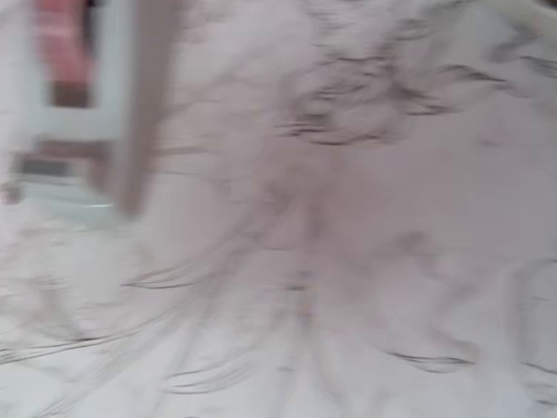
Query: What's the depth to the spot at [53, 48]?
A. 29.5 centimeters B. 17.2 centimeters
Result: B.
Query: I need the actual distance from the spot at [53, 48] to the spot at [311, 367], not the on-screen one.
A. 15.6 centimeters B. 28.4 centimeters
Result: A.
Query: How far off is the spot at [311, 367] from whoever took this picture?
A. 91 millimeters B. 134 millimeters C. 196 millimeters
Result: C.
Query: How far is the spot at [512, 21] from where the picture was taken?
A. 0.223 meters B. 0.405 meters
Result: A.
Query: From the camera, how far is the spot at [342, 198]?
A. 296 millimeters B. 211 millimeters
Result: B.
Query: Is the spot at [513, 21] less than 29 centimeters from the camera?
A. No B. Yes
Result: B.
